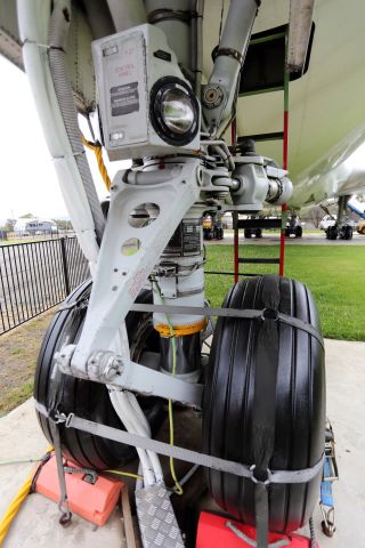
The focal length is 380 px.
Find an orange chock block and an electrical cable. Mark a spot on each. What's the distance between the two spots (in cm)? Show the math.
Orange chock block: at (81, 492), depth ≈ 196.9 cm
Electrical cable: at (170, 402), depth ≈ 190.3 cm
Gap in the image plane ≈ 66.6 cm
Depth gap = 196.9 - 190.3 = 6.6 cm
Straight-line distance = √(gap in the image plane² + depth gap²) = √(66.6² + 6.6²) = 66.9 cm
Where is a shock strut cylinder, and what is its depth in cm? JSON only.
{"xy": [183, 293], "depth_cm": 190.4}
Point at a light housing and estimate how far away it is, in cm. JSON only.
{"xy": [173, 111], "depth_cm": 140.1}
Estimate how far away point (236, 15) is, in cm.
163.7
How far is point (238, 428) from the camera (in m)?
1.52
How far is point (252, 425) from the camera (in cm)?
147.7
